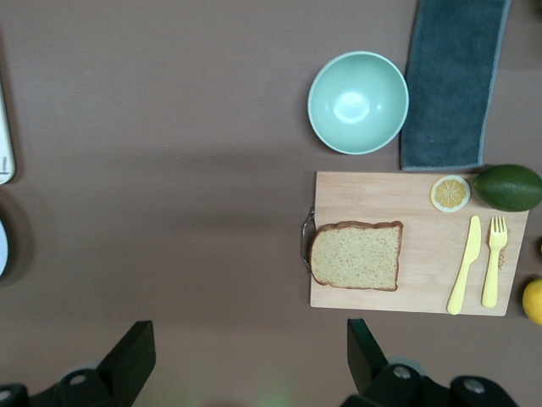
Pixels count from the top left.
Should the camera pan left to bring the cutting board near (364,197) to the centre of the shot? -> no
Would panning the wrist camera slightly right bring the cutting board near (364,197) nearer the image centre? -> yes
